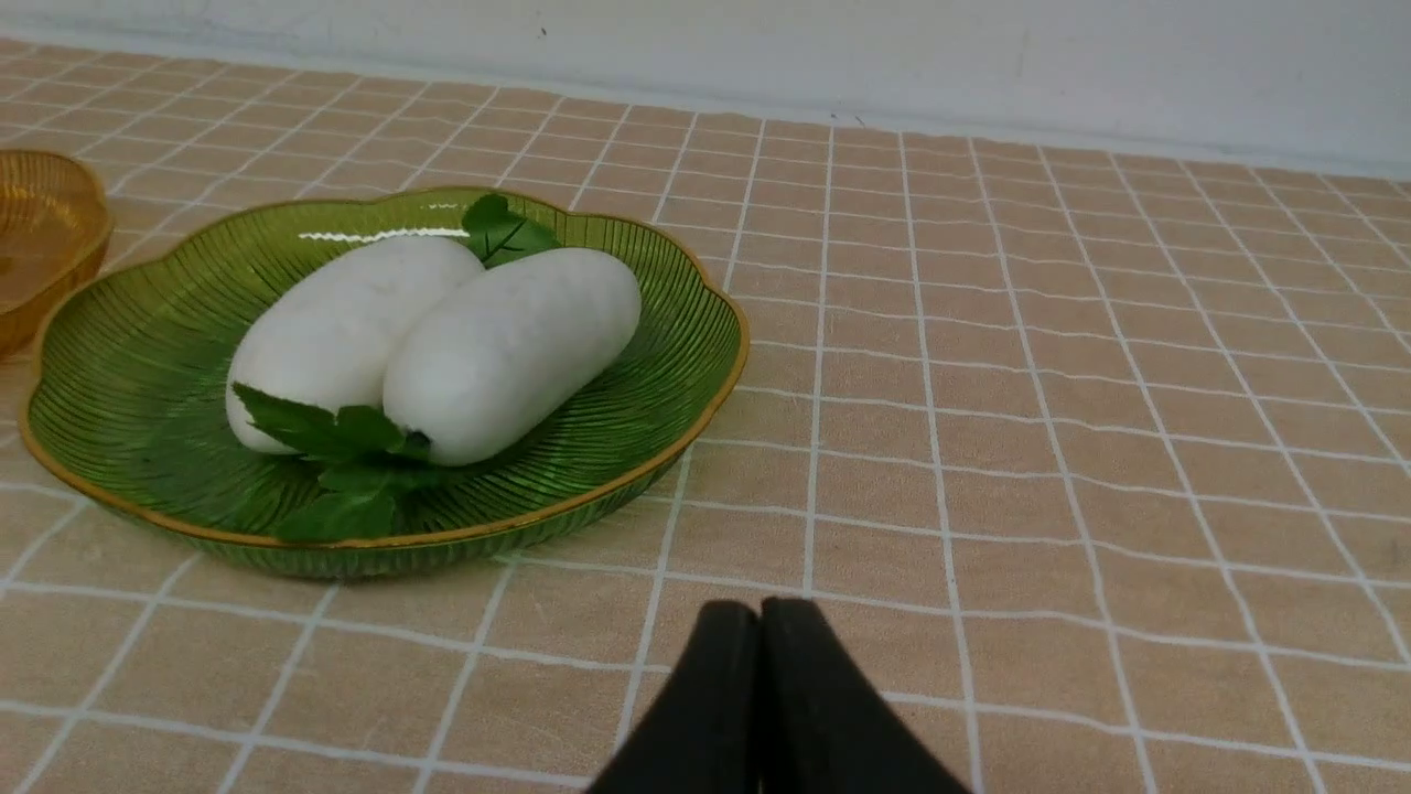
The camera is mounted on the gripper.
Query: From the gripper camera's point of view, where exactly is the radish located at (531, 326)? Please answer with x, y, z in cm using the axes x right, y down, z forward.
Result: [-6.4, -2.9, 32.9]
